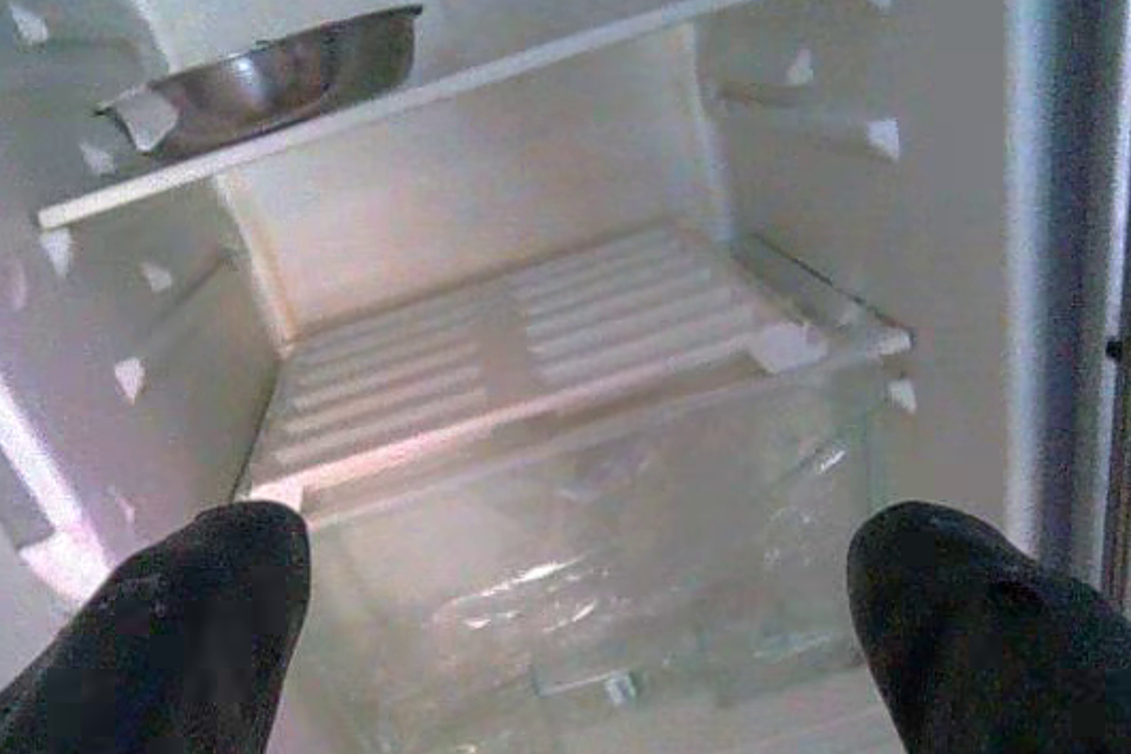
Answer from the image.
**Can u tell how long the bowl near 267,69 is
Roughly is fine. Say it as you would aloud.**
Fourteen centimetres

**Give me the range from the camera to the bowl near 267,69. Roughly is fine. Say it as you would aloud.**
Thirty-six centimetres

